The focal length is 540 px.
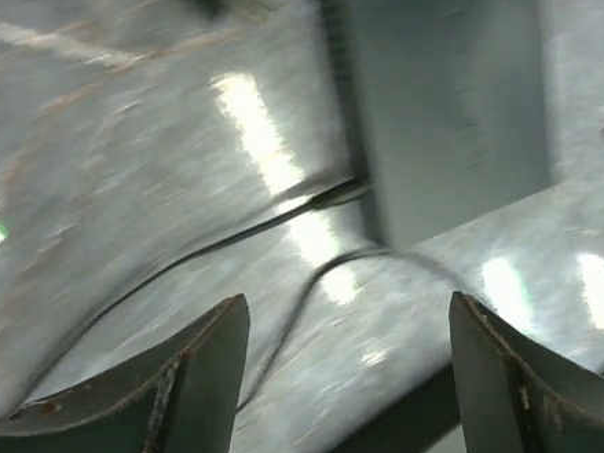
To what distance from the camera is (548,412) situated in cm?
7.4

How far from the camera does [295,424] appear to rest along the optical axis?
25.1cm

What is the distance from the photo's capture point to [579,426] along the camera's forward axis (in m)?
0.065

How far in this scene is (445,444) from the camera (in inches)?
9.67

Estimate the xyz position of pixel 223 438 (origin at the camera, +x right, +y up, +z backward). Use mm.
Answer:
(-18, -48, -123)

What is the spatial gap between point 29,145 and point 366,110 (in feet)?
0.384

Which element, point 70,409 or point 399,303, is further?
point 399,303

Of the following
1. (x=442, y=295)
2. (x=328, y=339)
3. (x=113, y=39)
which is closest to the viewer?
(x=113, y=39)

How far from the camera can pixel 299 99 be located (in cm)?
22.0

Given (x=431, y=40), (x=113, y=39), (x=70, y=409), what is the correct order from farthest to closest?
(x=431, y=40) → (x=113, y=39) → (x=70, y=409)

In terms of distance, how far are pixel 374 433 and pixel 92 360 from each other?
0.136 meters

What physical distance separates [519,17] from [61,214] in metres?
0.199

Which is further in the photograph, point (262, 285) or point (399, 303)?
point (399, 303)

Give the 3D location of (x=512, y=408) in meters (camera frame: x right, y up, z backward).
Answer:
(0.036, -0.031, -0.089)

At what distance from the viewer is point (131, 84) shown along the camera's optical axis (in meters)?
0.195

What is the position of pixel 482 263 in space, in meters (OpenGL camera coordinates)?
(0.096, -0.020, -0.280)

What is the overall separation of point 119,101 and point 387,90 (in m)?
0.098

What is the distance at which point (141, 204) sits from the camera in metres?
0.204

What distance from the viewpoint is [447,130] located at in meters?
0.223

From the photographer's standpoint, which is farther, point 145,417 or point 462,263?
point 462,263

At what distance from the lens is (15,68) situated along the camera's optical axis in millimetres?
180

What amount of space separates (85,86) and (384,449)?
0.199 metres

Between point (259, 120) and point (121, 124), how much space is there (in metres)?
0.051
